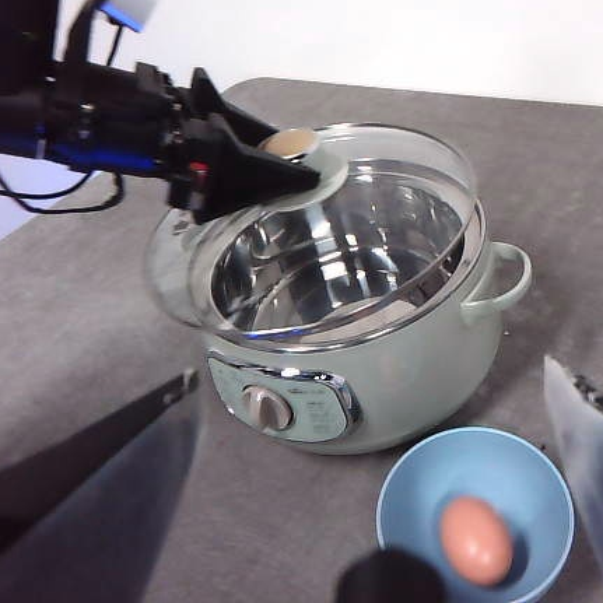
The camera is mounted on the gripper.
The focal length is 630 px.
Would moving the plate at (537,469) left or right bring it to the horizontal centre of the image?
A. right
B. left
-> B.
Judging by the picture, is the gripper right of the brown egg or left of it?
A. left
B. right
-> A.
